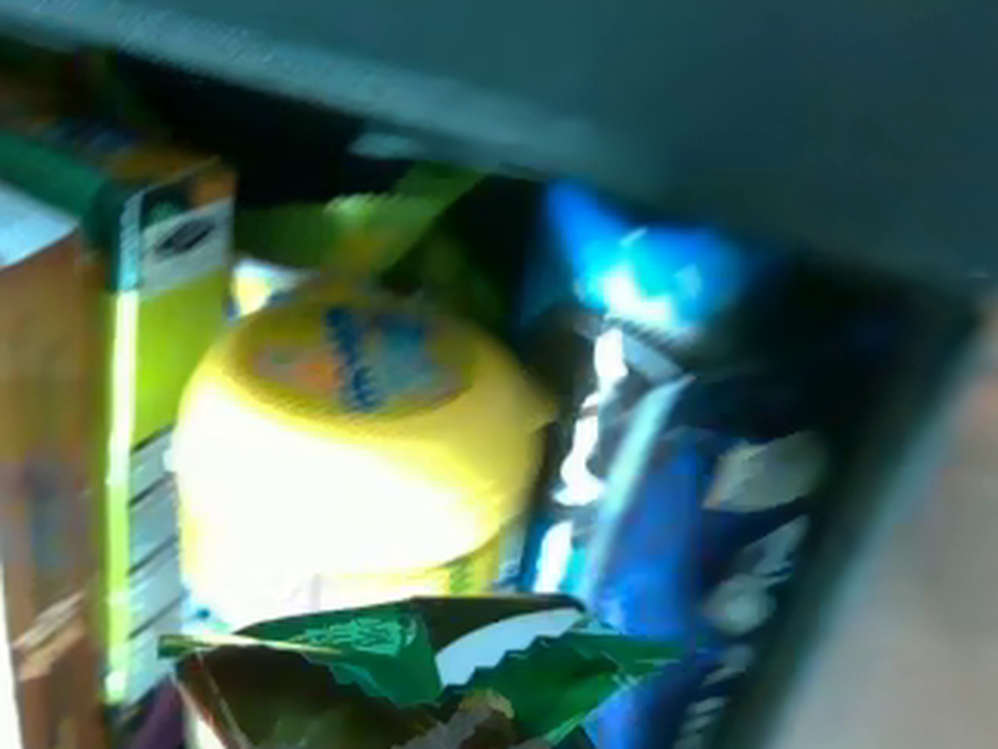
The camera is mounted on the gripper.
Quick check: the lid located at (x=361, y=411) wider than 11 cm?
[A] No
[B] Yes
A
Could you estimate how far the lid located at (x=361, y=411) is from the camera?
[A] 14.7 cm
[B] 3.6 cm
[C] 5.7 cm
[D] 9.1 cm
A
